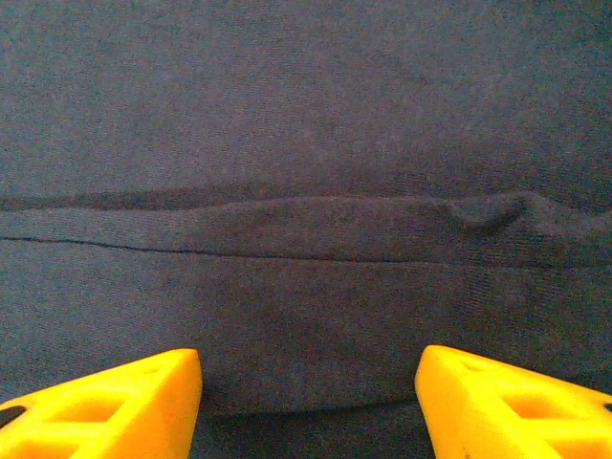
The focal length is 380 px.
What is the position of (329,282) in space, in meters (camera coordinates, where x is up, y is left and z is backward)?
(-0.015, -0.005, -0.102)

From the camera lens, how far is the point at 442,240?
98mm

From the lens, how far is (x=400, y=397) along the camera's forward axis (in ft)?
0.315

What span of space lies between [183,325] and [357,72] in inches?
3.51

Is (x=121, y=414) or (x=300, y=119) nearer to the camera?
(x=121, y=414)

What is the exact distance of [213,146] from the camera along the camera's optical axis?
11.7cm

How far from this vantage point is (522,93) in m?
0.099

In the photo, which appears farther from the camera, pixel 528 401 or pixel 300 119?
pixel 300 119

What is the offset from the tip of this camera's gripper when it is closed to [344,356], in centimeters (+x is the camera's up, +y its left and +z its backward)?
(0.1, -0.9, -0.5)

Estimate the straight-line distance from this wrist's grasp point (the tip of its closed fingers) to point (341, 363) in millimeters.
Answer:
9

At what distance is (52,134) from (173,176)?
0.174 ft

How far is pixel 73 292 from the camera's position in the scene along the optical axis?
11.4 cm

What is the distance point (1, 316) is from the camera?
11.6cm

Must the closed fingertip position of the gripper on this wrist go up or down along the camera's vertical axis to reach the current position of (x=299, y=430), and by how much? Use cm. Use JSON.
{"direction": "down", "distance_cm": 2.0}

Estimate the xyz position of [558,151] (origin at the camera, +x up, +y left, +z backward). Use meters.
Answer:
(0.019, -0.064, -0.095)

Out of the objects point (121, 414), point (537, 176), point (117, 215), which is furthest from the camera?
point (117, 215)

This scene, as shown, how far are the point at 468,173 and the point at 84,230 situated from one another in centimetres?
11.6

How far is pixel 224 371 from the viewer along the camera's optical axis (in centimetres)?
10.2

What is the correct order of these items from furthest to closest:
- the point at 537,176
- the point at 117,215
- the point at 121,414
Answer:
the point at 117,215 → the point at 537,176 → the point at 121,414

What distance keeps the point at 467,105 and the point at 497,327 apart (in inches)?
2.34

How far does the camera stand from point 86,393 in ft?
0.230

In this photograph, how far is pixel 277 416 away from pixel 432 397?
41 millimetres

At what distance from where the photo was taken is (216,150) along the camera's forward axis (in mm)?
117

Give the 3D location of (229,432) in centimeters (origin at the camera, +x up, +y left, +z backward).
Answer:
(-5.7, 2.2, -10.3)

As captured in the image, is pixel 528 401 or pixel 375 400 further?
pixel 375 400

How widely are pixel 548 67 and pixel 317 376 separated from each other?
102mm

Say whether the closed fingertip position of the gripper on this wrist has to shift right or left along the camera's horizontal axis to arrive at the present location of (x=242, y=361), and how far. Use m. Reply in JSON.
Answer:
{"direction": "left", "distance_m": 0.019}
